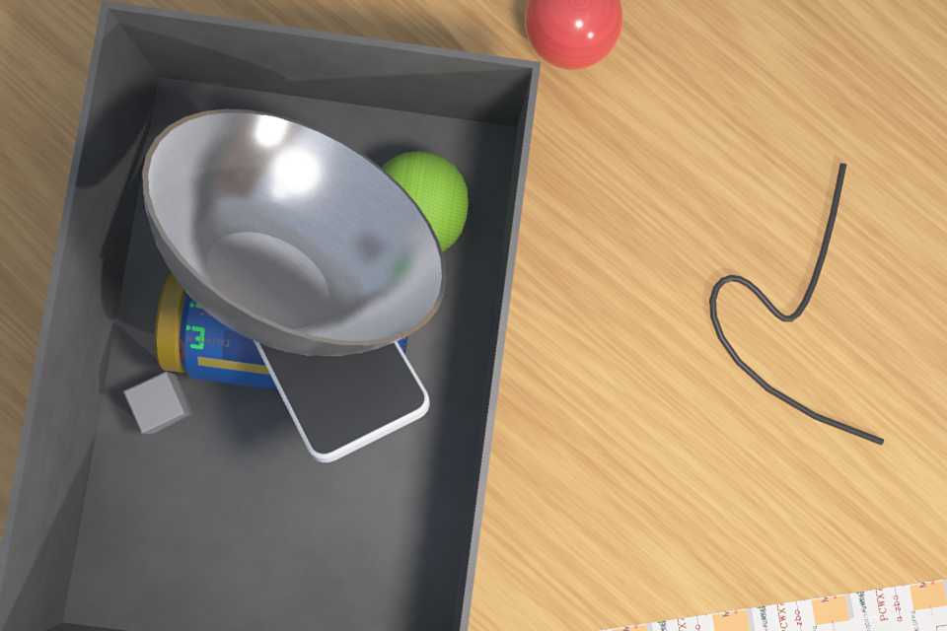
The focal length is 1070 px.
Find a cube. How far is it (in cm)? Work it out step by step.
Pixel: (158, 402)
Opposite edges: (134, 413), (182, 392)
Span in the image = √((182 − 134)² + (413 − 392)²) = 52 px
Physical span ≈ 3.3 cm
Distance = focal length × physical span ÷ span in the image = 1070 × 3.3 ÷ 52 = 67.9 cm
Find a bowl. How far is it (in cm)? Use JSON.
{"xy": [290, 234], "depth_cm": 64.7}
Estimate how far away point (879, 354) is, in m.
0.739
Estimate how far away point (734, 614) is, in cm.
71.3
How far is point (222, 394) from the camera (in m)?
0.716
